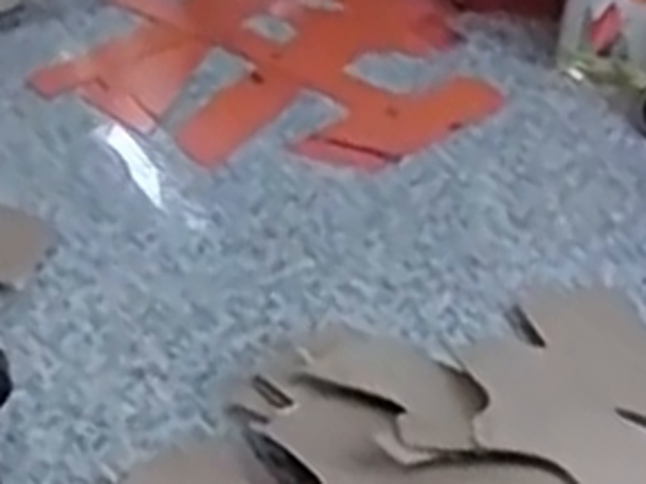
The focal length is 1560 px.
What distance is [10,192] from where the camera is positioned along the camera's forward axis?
657 mm

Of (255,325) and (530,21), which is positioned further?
(530,21)

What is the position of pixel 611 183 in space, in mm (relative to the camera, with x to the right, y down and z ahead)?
(129, -26, 707)

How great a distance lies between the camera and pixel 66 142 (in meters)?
0.689

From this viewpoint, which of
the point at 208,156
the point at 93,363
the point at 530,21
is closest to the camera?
the point at 93,363

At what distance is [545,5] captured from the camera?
793 millimetres

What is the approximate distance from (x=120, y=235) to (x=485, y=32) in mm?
240

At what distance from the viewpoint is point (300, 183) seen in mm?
690

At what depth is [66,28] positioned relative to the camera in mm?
765

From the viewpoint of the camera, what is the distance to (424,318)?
2.073 feet

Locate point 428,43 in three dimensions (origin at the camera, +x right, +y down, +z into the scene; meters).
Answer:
(0.053, -0.099, 0.779)

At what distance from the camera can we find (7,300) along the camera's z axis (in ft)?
1.987

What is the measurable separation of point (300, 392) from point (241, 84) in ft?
0.722

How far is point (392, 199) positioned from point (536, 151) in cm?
7.8

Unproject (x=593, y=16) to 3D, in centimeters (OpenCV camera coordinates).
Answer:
(12.8, -10.6, 74.2)

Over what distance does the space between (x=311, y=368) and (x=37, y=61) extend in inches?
9.89

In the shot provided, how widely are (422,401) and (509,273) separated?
12.5 centimetres

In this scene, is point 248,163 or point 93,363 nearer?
point 93,363

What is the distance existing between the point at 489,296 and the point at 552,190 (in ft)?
0.258

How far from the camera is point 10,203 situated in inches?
25.58

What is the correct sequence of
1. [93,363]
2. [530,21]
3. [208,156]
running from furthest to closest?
[530,21]
[208,156]
[93,363]

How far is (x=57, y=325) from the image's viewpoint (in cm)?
60.2
